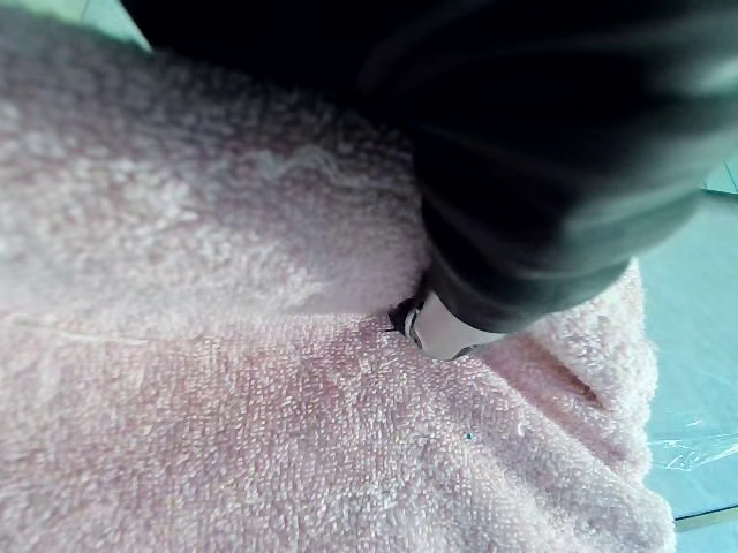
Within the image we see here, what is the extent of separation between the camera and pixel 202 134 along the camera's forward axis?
0.07 metres

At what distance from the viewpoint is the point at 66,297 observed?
96 mm

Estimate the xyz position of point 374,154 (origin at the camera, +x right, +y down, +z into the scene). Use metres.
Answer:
(-0.001, -0.033, 0.083)

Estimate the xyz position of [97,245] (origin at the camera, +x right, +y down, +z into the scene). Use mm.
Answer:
(-68, -11, 84)

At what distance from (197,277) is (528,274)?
8.2 cm

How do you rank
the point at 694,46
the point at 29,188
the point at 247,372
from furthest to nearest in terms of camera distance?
the point at 247,372, the point at 29,188, the point at 694,46

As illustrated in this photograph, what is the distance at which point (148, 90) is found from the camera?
0.230 ft

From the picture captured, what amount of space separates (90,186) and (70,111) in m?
0.01

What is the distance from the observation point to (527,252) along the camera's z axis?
6.6 cm

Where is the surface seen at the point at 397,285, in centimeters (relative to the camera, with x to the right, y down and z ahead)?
(0.6, -0.2, 10.6)

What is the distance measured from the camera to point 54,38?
0.214ft

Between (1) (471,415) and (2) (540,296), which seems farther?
(1) (471,415)

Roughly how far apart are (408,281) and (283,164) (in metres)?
0.05

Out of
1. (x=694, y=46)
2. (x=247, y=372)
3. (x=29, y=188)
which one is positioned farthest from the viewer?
(x=247, y=372)

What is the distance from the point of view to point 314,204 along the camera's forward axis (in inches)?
3.47

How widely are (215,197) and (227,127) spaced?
0.63 inches

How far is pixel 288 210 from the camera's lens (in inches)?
3.43

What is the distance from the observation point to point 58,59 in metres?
0.07

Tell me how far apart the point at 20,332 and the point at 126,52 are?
94 millimetres

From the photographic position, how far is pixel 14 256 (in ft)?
0.27

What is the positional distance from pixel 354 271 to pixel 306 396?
39 millimetres

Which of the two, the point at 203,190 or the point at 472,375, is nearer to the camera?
the point at 203,190

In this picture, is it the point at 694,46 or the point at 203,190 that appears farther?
the point at 203,190
